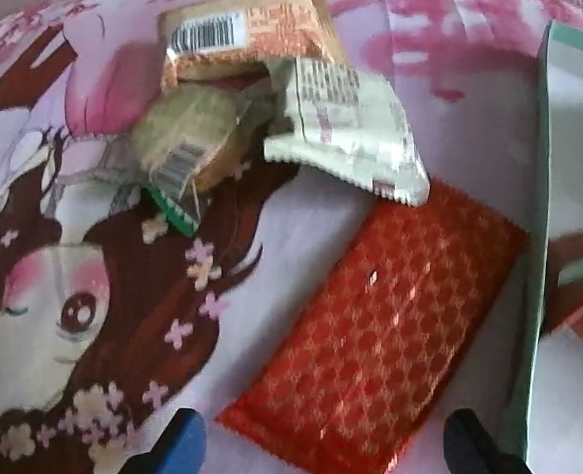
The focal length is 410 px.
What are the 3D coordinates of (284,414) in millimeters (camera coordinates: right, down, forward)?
(-3, 56, 122)

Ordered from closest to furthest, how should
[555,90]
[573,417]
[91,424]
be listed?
1. [573,417]
2. [91,424]
3. [555,90]

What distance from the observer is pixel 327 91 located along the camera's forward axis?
0.158 meters

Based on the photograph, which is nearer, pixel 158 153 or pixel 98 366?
pixel 98 366

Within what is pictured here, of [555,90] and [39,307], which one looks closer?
[39,307]

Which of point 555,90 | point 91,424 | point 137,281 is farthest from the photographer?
point 555,90

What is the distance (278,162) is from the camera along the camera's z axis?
6.96 inches

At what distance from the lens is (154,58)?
22.4 cm

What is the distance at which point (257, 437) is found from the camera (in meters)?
0.120

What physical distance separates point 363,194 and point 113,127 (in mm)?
136

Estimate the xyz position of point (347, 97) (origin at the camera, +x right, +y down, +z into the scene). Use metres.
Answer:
(0.022, -0.057, 0.160)

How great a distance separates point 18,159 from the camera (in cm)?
19.9

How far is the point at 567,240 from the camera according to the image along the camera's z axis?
0.423 feet

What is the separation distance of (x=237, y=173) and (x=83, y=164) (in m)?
0.086

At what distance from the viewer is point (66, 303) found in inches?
6.28

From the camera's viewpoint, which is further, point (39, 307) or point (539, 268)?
point (39, 307)

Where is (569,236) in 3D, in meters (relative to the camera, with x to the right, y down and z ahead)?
(0.104, -0.004, 0.131)

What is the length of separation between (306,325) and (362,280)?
0.98 inches

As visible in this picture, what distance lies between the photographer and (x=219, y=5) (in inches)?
7.44

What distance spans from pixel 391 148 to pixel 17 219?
7.39 inches

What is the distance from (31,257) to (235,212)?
4.19 inches

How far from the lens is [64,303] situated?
6.28 inches

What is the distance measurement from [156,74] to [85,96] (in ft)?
0.148
